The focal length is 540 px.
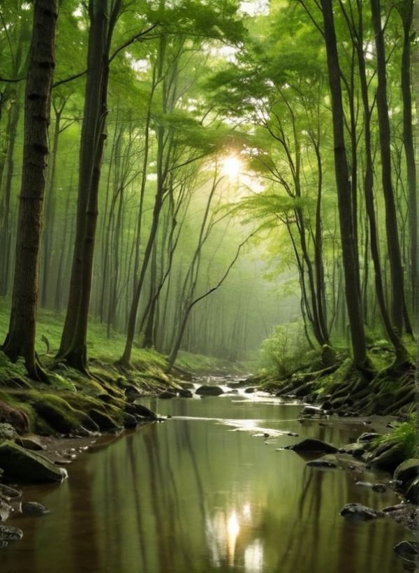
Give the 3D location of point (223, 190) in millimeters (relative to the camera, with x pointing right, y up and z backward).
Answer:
(658, 4411, -24953)

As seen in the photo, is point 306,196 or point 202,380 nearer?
point 306,196

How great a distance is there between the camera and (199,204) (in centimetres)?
4750

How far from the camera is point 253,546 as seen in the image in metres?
3.32

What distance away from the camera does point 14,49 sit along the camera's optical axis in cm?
1656

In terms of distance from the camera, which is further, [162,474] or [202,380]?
[202,380]

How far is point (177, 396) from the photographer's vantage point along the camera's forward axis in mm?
15352

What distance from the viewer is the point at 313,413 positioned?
10.7m

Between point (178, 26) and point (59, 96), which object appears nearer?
point (178, 26)

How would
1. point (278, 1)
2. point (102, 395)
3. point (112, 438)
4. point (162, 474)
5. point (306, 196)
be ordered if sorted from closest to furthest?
point (162, 474) < point (112, 438) < point (102, 395) < point (278, 1) < point (306, 196)

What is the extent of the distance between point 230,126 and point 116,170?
5.74m

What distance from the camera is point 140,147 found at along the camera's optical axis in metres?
24.1

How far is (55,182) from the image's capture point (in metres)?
26.2

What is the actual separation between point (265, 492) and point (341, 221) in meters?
8.12

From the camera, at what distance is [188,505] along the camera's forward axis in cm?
423

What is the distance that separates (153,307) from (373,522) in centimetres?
1808

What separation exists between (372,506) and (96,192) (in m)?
8.57

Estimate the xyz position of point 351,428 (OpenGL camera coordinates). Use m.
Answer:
(2.28, -2.27, -8.71)

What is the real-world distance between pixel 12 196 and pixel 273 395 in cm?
1782

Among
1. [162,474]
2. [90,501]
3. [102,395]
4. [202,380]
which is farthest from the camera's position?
[202,380]

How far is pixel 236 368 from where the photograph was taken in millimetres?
49375

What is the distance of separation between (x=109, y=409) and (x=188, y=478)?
151 inches

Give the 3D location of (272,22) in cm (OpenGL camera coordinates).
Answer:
(189, 798, -1645)
